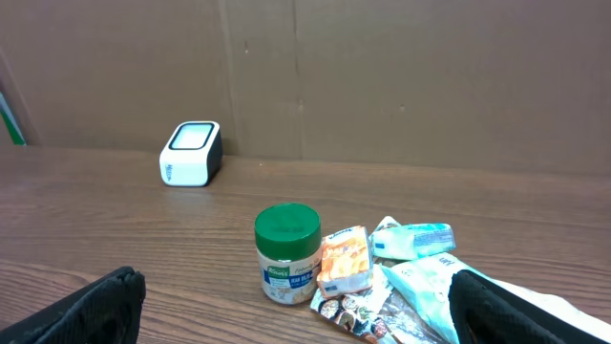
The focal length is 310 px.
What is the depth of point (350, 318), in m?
0.279
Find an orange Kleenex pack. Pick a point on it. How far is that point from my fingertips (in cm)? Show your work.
Where the fingertips would meet: pixel (302, 284), depth ≈ 9.5 cm
Orange Kleenex pack: pixel (345, 277), depth ≈ 28.2 cm
Forward = object depth − fingertip depth = 28.2 − 9.5 = 18.7 cm
Right of the fingertips ≈ 3.9 cm
Down from the fingertips ≈ 6.3 cm
Distance = √(forward² + right² + down²) = √(18.7² + 3.9² + 6.3²) = 20.1 cm
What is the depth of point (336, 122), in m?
0.608
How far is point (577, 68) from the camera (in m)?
0.475
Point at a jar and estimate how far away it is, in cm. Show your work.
Position in the image: (287, 224)
Opposite edges: (288, 204), (288, 304)
Size in the image = 304 − 204 = 100 px
Actual size ≈ 10.0 cm
Depth = focal length × actual size ÷ size in the image = 310 × 10.0 ÷ 100 = 31.0 cm
